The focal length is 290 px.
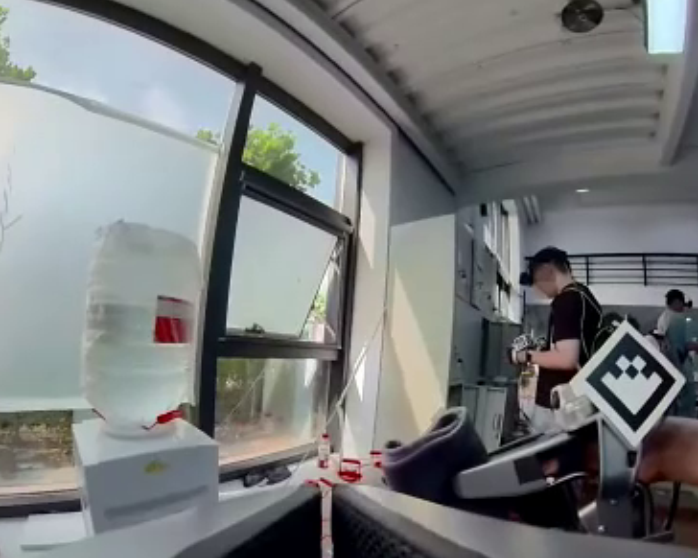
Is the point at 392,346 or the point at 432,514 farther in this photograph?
the point at 392,346

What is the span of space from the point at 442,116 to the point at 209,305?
2212 mm

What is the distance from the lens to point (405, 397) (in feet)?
4.982

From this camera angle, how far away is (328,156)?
2072 mm

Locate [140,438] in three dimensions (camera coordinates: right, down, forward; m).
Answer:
(-0.459, 0.333, 0.480)

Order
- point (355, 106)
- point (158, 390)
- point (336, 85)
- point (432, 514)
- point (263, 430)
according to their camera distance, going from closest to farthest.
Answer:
point (432, 514)
point (158, 390)
point (263, 430)
point (336, 85)
point (355, 106)

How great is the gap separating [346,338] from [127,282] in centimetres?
146.4

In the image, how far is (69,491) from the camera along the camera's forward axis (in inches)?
24.61

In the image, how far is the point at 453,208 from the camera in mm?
2889

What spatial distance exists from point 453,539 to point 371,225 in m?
1.946

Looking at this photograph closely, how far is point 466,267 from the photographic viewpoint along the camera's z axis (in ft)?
5.503

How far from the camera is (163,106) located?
45.97 inches

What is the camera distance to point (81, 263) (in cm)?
86.2

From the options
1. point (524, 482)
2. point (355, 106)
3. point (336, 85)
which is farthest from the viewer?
point (355, 106)

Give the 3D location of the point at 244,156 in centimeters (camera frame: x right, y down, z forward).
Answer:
(-54.4, -67.6, 149.6)

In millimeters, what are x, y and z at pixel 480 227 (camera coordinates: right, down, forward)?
(1711, -715, 3738)

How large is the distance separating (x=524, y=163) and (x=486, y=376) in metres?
2.013

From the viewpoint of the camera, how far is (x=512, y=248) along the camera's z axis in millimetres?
6195

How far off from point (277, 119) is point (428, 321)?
4.910 ft

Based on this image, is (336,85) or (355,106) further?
(355,106)

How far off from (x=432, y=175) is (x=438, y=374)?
1809 mm

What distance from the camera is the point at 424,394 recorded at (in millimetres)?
1456

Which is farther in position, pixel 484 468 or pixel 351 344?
pixel 351 344
